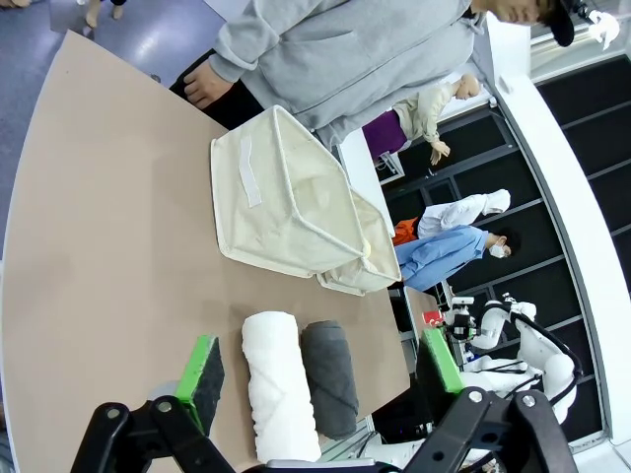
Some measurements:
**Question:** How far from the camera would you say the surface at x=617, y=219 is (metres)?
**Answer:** 3.01 metres.

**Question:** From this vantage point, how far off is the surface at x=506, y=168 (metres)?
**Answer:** 3.91 metres.

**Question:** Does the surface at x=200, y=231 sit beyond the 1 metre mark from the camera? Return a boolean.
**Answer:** False

